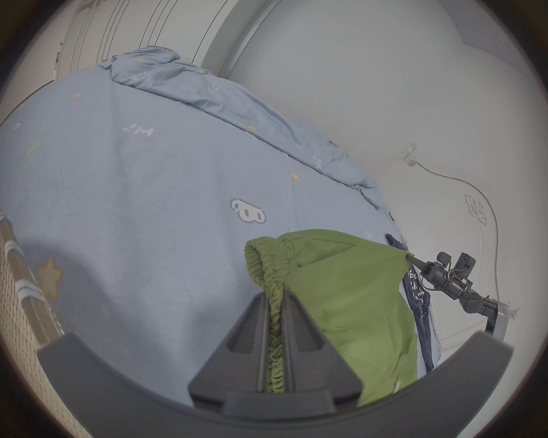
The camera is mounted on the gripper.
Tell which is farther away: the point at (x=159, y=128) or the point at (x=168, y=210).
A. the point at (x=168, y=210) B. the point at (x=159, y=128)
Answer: B.
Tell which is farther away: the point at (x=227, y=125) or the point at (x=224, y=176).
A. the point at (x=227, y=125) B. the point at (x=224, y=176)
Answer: A.
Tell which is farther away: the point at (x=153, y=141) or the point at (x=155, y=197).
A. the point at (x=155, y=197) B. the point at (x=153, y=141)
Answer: B.
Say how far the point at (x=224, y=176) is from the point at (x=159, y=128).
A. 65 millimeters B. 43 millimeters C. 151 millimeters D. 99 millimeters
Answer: C.
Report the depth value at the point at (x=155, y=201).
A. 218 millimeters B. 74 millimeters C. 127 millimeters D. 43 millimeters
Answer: C.
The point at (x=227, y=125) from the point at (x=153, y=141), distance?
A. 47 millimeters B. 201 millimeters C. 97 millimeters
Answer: B.
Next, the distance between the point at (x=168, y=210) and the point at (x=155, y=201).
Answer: 17 millimeters
